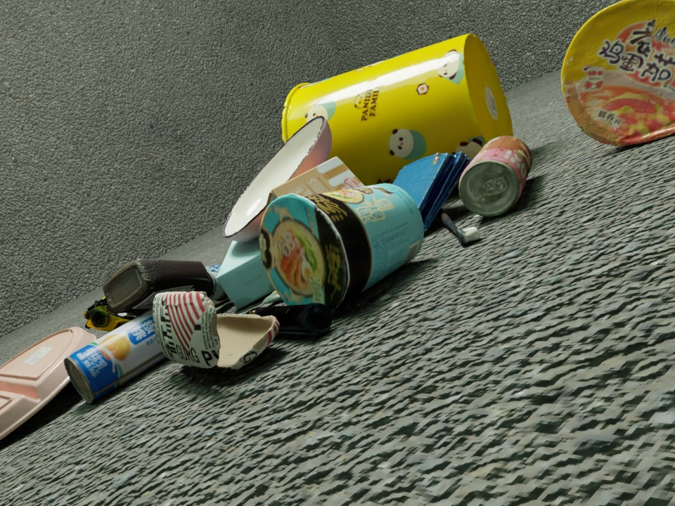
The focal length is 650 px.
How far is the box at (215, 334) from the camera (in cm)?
55.8
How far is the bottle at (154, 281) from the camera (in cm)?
76.1
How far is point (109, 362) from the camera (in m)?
0.651
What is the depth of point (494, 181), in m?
0.638
